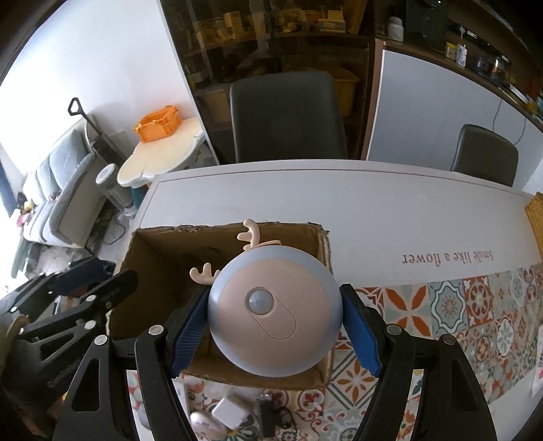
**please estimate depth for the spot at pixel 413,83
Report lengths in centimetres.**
Around 52.4 centimetres.

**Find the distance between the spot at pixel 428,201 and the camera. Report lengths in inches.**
Around 14.4 inches.

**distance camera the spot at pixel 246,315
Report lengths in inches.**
Around 3.4 inches.

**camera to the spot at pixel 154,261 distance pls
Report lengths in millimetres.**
Around 261 millimetres.

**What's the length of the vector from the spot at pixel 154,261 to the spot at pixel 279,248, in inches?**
Around 9.2 inches.

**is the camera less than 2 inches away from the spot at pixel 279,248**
No.

